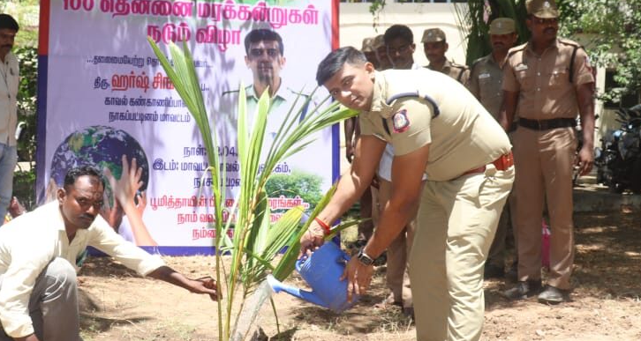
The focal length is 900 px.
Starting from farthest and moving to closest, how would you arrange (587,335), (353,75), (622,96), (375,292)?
(622,96) > (375,292) > (587,335) > (353,75)

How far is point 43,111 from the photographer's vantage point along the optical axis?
6.68 m

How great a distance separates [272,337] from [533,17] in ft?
8.57

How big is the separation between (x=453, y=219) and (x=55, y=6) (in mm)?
4080

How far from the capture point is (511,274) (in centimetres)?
661

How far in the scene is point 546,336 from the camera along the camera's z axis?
4.98m

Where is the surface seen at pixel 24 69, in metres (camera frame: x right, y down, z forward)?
(-3.05, -1.05, 9.12)

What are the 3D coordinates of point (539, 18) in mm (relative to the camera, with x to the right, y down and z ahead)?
(1381, -963, 5726)

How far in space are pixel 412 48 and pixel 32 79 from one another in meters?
4.90

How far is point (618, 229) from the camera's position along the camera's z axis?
9.52m

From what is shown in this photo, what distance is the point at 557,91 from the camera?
575cm

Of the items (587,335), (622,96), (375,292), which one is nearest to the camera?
(587,335)

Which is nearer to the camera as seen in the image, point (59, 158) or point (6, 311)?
point (6, 311)

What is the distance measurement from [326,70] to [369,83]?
0.19m

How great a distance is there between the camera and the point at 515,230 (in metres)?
6.12

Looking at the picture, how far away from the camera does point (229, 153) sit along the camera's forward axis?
710 centimetres

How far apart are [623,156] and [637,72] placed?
445 inches

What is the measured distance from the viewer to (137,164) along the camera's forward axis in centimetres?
692

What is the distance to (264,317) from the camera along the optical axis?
17.9 feet

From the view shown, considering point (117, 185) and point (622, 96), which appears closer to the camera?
point (117, 185)

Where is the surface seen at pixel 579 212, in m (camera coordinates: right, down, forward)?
(3.15, 0.52, 11.07)

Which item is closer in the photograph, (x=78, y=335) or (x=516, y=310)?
(x=78, y=335)

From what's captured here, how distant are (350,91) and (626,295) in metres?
3.42
